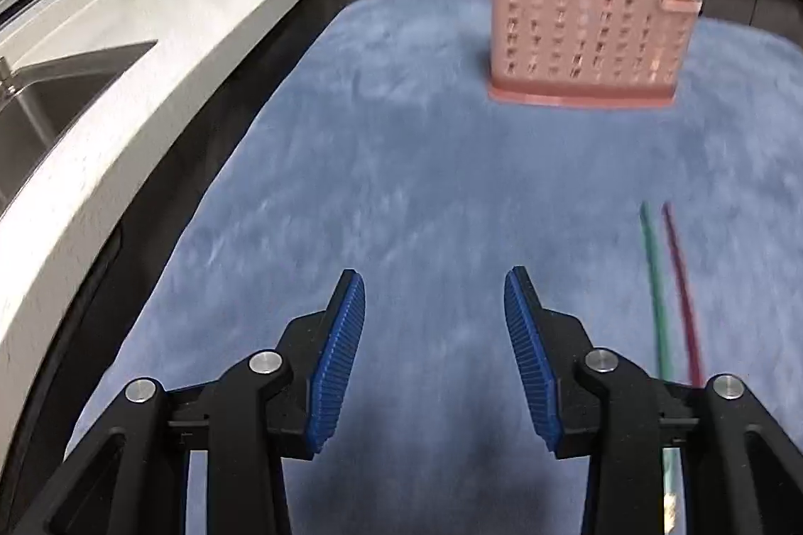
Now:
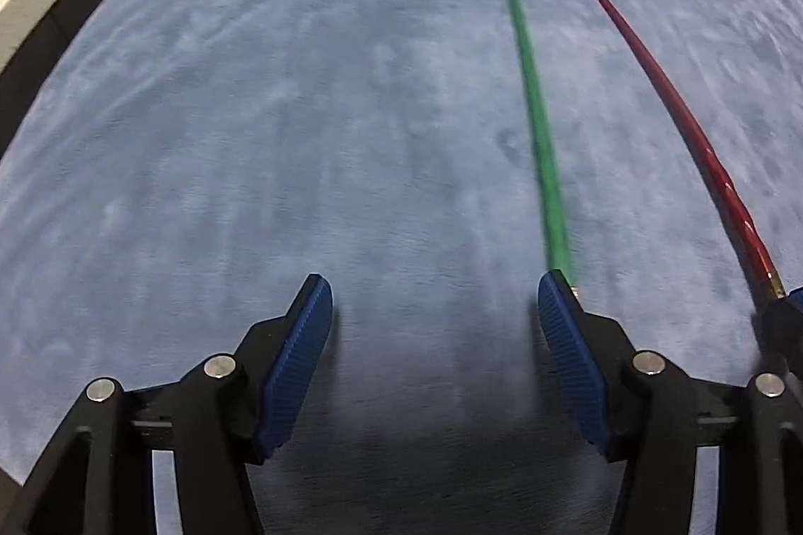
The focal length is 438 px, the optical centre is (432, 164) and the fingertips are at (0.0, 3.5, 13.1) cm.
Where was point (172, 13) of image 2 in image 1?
[331, 208]
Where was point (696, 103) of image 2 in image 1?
[768, 345]
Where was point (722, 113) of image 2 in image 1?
[786, 349]
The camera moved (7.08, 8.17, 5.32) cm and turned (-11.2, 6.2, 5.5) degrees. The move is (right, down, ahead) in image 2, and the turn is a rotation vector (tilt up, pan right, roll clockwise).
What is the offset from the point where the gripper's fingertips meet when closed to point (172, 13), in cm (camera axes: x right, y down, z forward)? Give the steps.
Match in image 1: (331, 208)
Lens distortion: too large to triangulate
Estimated depth ≈ 24.7 cm
Right of the camera ≈ -17.7 cm
Down from the camera ≈ -10.3 cm
From the fingertips = (right, down, depth) - fingertips = (-17.7, -10.3, 24.7) - (0.0, 3.5, 13.1) = (-17.7, -13.8, 11.6) cm
Between the fingers? no
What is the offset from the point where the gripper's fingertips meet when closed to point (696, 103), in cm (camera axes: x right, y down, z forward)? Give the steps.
Match in image 1: (768, 345)
Lens distortion: too large to triangulate
Estimated depth ≈ 18.5 cm
Right of the camera ≈ 13.0 cm
Down from the camera ≈ -3.0 cm
From the fingertips = (right, down, depth) - fingertips = (13.0, -3.0, 18.5) - (0.0, 3.5, 13.1) = (13.0, -6.5, 5.4) cm
Between the fingers? no
